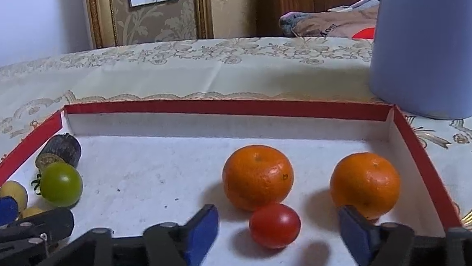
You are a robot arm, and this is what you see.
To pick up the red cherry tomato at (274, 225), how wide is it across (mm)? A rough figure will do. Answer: 27 millimeters
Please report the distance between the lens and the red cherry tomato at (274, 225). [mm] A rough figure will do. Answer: 161 millimeters
